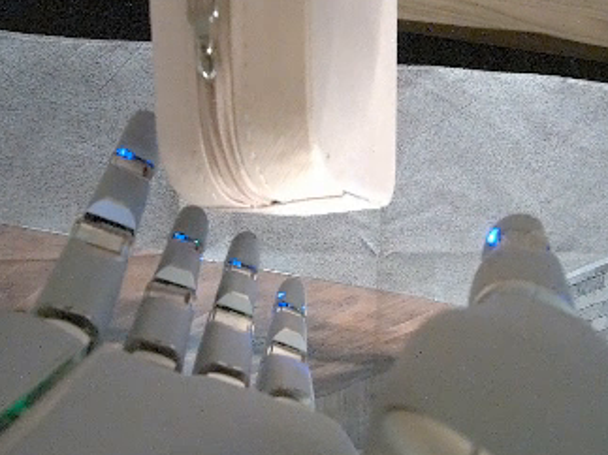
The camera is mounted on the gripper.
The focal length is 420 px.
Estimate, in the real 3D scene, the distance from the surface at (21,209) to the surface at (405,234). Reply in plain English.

Straight-line distance, the surface at (21,209) to the surface at (405,234): 40.9 cm.

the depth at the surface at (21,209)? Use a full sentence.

In this image, the depth of the surface at (21,209) is roughly 41.5 cm.

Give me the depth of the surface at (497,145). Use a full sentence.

Along the camera's viewing axis, the surface at (497,145) is 52.0 cm out.

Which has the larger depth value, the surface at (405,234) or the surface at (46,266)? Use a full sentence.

Seen from the camera, of the surface at (405,234) and the surface at (46,266) the further one is the surface at (405,234).

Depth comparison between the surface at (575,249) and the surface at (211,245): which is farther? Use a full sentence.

Of the surface at (575,249) and the surface at (211,245), the camera is farther from the surface at (575,249).

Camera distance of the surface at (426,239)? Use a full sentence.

The picture puts the surface at (426,239) at a depth of 50.1 cm.

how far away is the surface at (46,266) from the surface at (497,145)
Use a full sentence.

Measured point to point, the surface at (497,145) and the surface at (46,266) are 52.2 cm apart.

